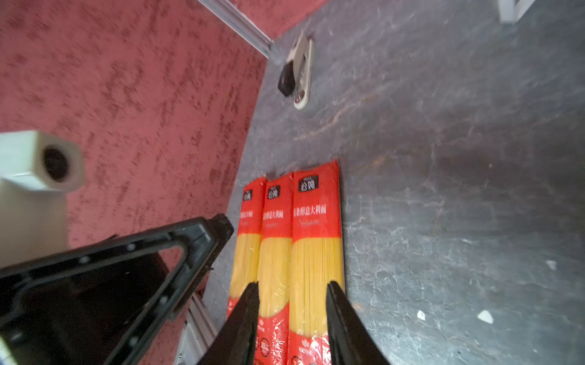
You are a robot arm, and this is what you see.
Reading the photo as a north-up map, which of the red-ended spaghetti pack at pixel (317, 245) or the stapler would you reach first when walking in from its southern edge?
the red-ended spaghetti pack

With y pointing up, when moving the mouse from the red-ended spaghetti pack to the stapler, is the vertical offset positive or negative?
positive

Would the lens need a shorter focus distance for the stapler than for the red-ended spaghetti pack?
no

